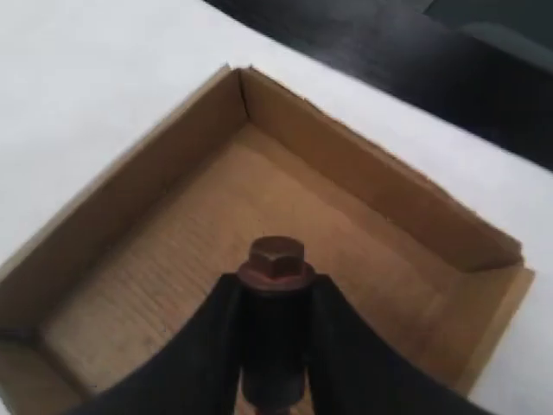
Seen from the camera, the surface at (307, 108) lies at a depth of 18.6 cm.
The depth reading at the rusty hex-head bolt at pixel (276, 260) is 10.1 cm.
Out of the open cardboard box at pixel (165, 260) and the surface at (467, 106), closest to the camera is the open cardboard box at pixel (165, 260).
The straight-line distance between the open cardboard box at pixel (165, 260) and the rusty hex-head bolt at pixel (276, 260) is 11.5 cm.
